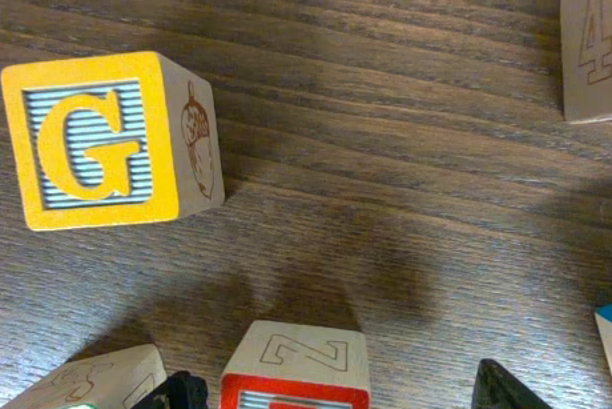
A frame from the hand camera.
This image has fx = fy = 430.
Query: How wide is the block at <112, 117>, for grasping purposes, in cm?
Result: 4.1 cm
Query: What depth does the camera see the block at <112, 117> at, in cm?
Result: 7.9 cm
